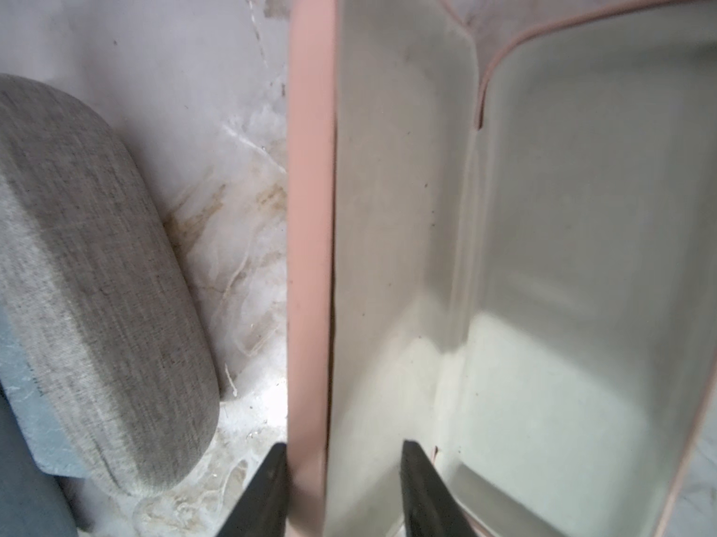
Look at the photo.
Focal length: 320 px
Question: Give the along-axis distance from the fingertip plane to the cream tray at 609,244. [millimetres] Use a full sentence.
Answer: The cream tray at 609,244 lies ahead of the gripper tips, along the gripper axis, by 36 millimetres.

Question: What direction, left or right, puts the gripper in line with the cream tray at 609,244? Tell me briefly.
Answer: The cream tray at 609,244 lies to the gripper's right.

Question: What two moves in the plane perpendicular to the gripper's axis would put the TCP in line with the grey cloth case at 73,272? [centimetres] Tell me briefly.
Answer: The gripper should go 9.4 centimetres left and 4.2 centimetres up.

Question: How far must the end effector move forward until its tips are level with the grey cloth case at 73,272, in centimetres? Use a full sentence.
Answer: Along where the gripper points, the separation between its tips and the grey cloth case at 73,272 is 3.4 centimetres.

